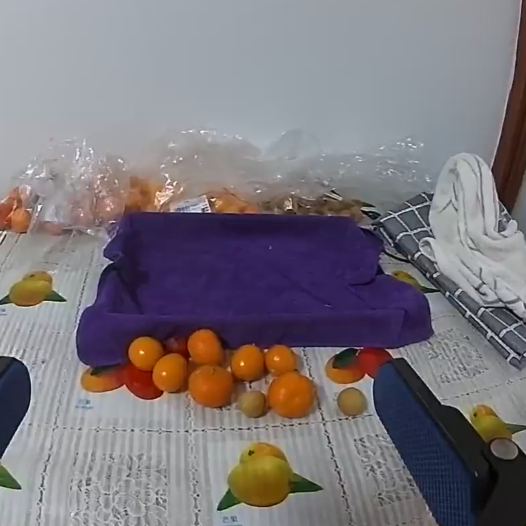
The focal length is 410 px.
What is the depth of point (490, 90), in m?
0.616
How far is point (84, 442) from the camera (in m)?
0.319
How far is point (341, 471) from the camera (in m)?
0.299
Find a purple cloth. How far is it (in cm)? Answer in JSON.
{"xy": [259, 279], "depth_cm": 50.9}
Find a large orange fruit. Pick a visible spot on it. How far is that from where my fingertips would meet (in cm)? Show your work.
Where the fingertips would meet: pixel (201, 351), depth: about 13.1 cm
Large orange fruit: pixel (210, 384), depth: about 35.0 cm
Ahead = object depth - fingertip depth = 35.0 - 13.1 = 21.9 cm
Right of the fingertips: about 0.8 cm
Down from the fingertips: about 9.0 cm
Total distance = sqrt(ahead^2 + right^2 + down^2) = sqrt(21.9^2 + 0.8^2 + 9.0^2) = 23.7 cm
